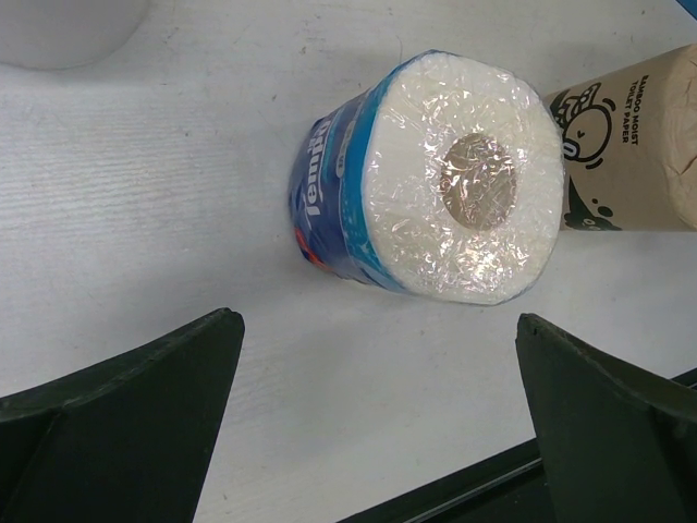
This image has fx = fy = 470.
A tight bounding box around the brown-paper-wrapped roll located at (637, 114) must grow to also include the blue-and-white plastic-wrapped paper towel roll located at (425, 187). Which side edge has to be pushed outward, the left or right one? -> left
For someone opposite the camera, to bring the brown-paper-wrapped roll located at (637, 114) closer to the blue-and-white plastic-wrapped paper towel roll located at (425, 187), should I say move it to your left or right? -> right
